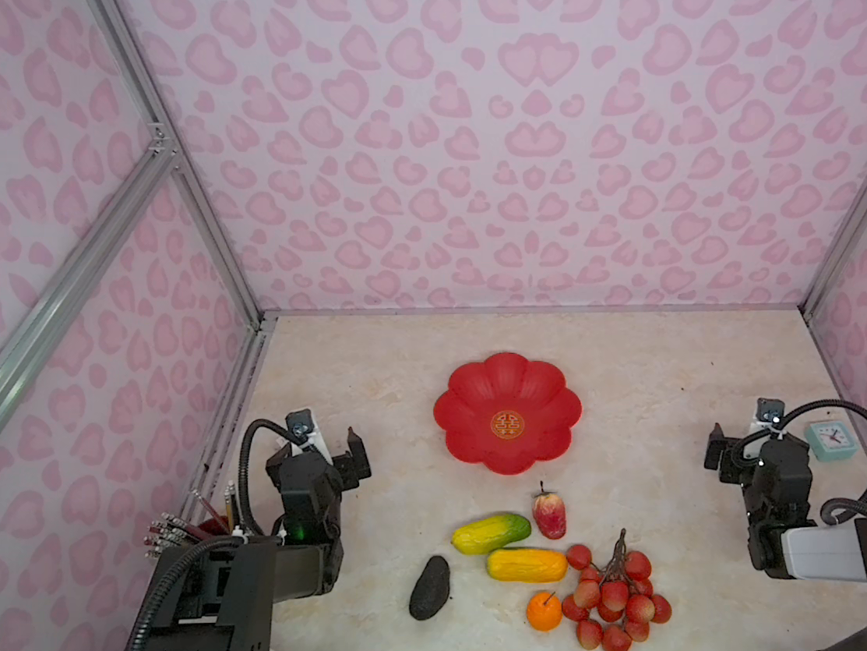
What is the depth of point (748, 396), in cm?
109.6
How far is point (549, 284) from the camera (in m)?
1.227
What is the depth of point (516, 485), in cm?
97.1
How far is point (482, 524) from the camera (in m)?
0.882
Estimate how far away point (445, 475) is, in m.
0.985
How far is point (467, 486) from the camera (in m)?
0.983
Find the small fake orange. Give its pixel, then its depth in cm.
(544, 611), 81.0 cm
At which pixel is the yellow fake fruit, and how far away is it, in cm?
(505, 566), 85.2 cm
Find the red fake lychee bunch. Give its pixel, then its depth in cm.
(613, 606), 79.7 cm
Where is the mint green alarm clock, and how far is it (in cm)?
(829, 441), 100.1 cm
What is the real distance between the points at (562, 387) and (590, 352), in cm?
14.1
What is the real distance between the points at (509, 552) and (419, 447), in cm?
26.3
